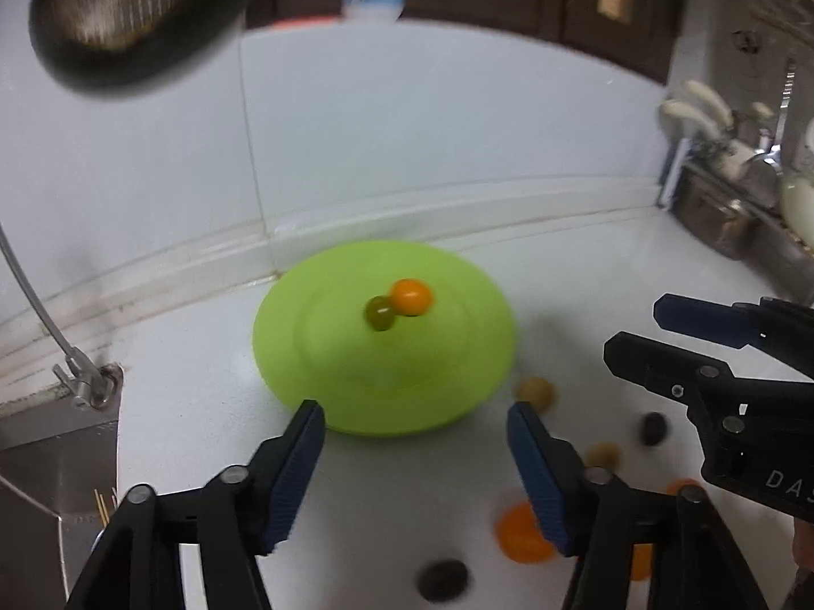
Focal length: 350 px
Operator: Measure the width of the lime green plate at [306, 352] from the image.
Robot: 21.5 cm
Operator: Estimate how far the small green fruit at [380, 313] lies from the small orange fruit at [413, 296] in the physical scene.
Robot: 3.1 cm
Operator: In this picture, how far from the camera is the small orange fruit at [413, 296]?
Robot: 29.3 cm
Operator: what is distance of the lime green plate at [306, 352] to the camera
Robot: 26.9 cm
